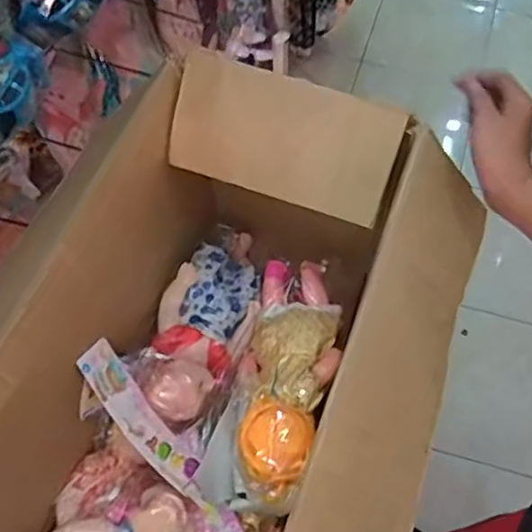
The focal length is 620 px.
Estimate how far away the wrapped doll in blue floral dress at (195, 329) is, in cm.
84.1
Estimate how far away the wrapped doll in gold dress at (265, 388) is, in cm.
79.9
